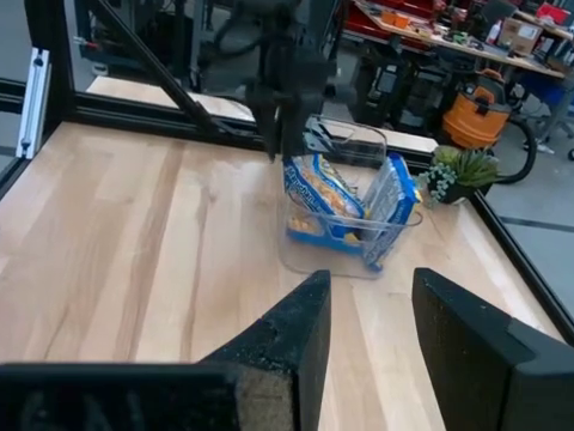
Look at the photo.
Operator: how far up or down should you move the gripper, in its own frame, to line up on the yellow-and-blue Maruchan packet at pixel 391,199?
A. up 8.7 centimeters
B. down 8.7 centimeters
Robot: B. down 8.7 centimeters
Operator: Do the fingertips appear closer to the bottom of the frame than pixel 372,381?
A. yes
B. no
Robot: B. no
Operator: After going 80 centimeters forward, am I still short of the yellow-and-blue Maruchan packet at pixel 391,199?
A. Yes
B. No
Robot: B. No
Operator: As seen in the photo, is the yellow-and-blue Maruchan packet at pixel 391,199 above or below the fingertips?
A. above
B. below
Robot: A. above
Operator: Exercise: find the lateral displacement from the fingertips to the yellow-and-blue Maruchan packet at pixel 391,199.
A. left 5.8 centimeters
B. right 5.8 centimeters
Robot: B. right 5.8 centimeters
